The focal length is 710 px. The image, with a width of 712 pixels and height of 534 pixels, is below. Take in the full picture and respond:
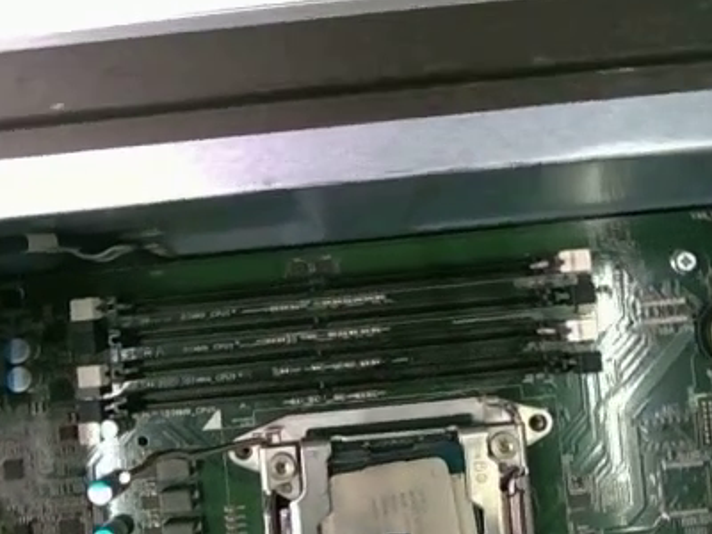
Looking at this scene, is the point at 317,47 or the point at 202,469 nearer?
the point at 317,47

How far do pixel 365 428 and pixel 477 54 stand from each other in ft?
0.53

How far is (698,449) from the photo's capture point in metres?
0.23

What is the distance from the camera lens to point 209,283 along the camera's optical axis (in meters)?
0.23

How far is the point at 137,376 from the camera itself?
0.22 m

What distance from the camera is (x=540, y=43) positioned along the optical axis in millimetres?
78

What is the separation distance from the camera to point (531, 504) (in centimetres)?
21.9

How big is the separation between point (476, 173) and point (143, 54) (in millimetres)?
39

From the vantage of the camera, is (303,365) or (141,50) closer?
(141,50)

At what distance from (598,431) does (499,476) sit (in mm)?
36

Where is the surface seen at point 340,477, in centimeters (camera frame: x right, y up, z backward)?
(-0.5, -6.5, -21.4)

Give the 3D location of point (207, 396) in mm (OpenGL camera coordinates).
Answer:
(-47, -41, -222)

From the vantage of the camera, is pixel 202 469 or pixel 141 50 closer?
pixel 141 50

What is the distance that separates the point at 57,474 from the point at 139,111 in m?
0.18

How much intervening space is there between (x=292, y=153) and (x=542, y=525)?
7.26 inches

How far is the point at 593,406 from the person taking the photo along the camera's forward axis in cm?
22.5

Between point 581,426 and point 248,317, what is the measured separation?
111 millimetres

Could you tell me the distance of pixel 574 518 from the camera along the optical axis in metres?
0.22

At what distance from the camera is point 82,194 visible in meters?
0.08

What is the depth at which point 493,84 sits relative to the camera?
3.10 inches

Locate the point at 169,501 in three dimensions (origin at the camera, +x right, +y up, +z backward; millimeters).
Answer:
(-58, -73, -215)
